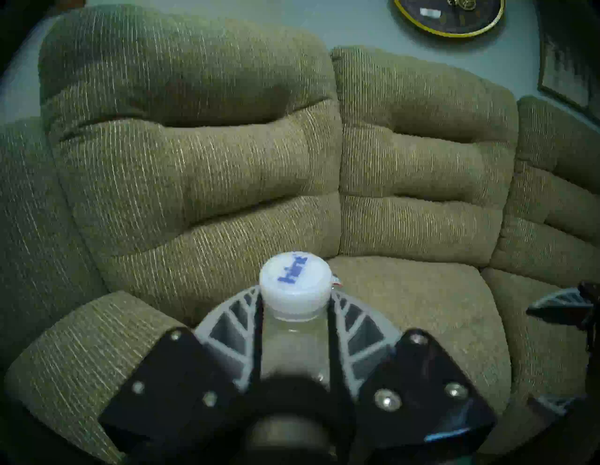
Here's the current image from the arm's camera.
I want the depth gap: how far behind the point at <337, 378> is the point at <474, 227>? About 64.8 cm.
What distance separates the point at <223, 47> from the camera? About 39.5 cm.
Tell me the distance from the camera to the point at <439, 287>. About 61.0 cm.
